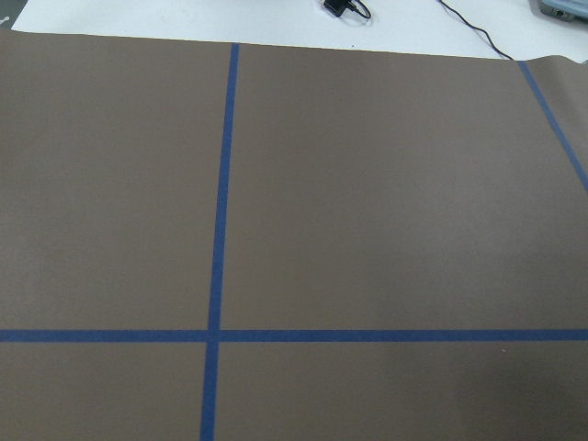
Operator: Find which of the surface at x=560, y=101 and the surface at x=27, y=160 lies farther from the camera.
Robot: surface at x=560, y=101
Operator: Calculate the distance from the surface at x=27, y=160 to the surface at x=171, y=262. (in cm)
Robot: 19.5
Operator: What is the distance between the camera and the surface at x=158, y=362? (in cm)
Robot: 33.4
